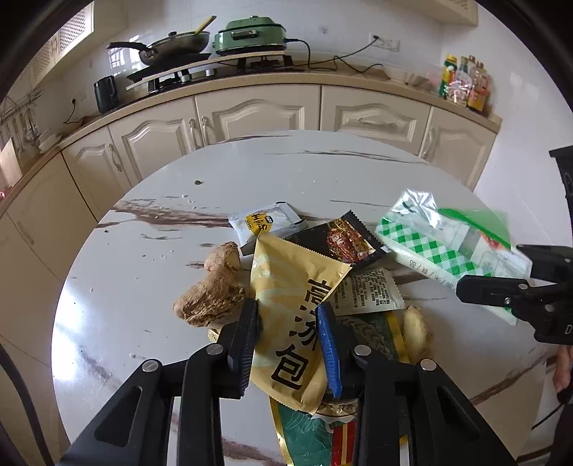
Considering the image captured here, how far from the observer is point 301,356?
0.10m

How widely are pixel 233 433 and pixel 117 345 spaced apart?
0.11 metres

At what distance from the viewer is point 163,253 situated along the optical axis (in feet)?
0.64

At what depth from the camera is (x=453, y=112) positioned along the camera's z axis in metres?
0.57

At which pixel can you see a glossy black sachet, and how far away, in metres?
(343, 242), 0.176 metres

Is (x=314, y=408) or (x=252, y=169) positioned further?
(x=252, y=169)

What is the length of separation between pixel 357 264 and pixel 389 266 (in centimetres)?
3.9

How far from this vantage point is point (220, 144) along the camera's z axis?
1.165 ft

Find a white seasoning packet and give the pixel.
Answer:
(266,223)

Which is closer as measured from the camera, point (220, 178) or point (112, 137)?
point (220, 178)

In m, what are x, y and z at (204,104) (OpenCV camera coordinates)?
(-0.266, -0.474, 0.594)

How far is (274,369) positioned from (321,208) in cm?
17.3

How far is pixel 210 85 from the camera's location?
0.54 metres

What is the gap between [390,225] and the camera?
178mm

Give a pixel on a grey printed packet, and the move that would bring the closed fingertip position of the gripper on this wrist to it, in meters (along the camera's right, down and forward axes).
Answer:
(369, 292), offset (0.056, -0.007, 0.018)

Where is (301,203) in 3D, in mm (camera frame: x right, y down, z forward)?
(14, -51, 238)

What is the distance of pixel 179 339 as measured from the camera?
143mm

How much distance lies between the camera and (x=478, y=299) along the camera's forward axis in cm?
10.2

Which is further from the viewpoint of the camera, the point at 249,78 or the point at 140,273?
the point at 249,78

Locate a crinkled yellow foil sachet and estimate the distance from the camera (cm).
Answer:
[294,308], 11.0 cm

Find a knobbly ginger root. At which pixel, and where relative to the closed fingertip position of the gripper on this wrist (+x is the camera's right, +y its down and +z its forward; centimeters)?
[211, 286], offset (-4.7, -1.3, 0.8)

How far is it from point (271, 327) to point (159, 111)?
828 millimetres
